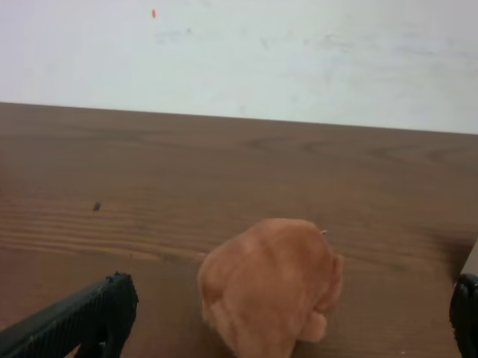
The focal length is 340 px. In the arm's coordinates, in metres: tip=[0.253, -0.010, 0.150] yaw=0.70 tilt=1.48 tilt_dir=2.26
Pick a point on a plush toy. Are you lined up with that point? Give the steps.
Plush toy: at (269, 277)
Where the gripper would land if lowered straight down: below the image
Error right in the image ≈ -0.004 m
Error up in the image ≈ 0.084 m
Image right, in the arm's axes = (cos(yaw), sin(yaw)) = (cos(0.70), sin(0.70)) = (0.765, 0.644)
Image up, in the arm's axes = (-sin(yaw), cos(yaw)) = (-0.644, 0.765)
Move = error right · image right + error up · image up = -0.004 · (0.765, 0.644) + 0.084 · (-0.644, 0.765) = (-0.057, 0.062) m
Target = tip + move = (0.253, -0.010) + (-0.057, 0.062) = (0.196, 0.052) m
Length of the move = √((-0.057)² + 0.062²) = 0.084 m
Lined up (within 0.02 m)? 0.084 ≥ 0.02, so no
